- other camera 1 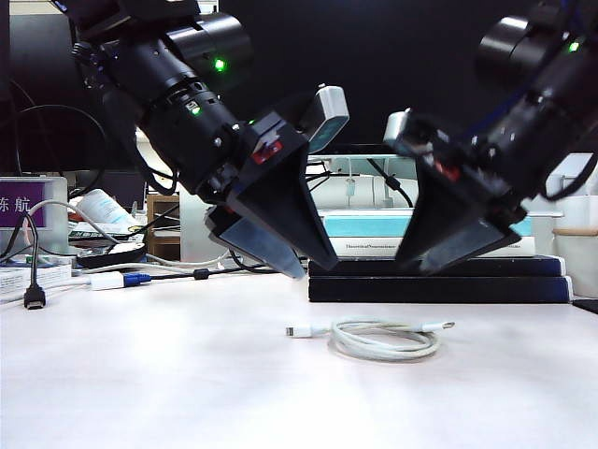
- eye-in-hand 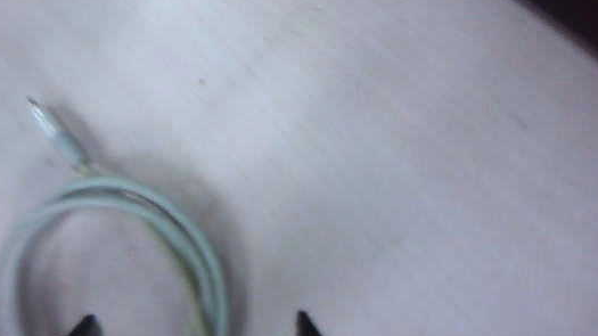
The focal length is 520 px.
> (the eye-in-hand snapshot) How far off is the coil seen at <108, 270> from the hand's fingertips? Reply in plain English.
8.3 centimetres.
